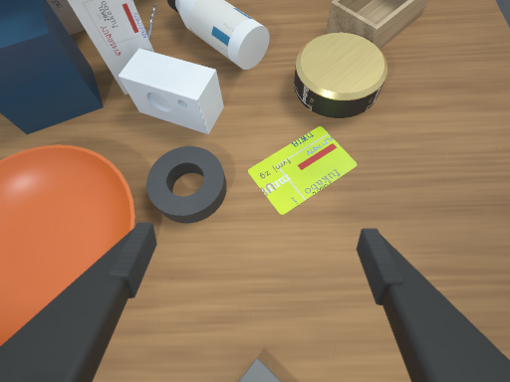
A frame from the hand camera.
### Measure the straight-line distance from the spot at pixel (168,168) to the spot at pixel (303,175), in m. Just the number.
0.119

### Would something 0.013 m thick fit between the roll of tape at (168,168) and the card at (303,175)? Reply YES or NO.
YES.

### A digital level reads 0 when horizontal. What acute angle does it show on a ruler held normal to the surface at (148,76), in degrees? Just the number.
90

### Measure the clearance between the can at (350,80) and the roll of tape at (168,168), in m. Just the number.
0.105

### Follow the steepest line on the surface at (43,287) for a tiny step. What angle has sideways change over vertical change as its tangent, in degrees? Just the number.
90

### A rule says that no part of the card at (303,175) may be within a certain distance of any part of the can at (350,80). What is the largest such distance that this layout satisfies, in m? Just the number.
0.010

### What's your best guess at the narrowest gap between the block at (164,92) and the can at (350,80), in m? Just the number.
0.074

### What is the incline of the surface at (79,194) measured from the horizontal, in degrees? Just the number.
22

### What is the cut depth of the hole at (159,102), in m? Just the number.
0.004

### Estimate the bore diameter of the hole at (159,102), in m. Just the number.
0.025

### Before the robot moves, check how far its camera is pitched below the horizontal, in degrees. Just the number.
65

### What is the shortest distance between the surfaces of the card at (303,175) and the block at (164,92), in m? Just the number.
0.057

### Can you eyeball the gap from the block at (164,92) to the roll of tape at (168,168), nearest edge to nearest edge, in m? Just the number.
0.026

